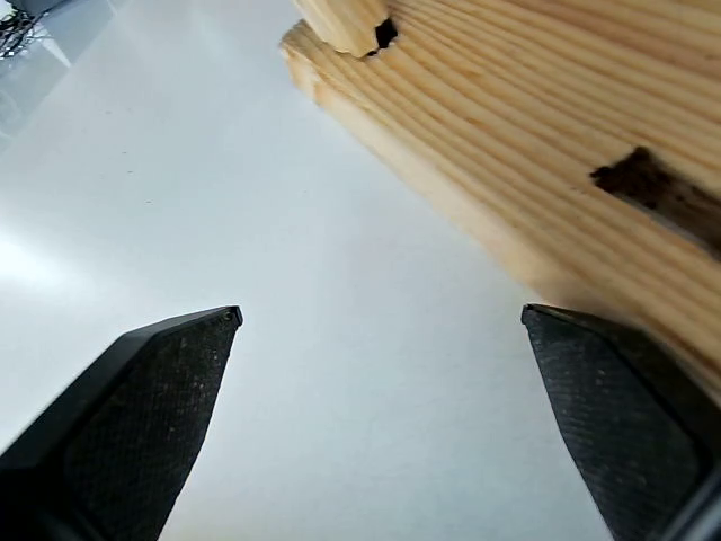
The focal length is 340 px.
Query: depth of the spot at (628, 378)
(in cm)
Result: 6.0 centimeters.
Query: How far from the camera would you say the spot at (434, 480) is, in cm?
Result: 9.7 centimeters.
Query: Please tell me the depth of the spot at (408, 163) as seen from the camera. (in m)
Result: 0.137 meters.
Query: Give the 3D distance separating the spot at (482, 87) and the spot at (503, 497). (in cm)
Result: 13.3 centimeters.
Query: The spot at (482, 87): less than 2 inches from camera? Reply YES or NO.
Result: NO.
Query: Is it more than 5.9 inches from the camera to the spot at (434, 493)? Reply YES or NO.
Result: NO.
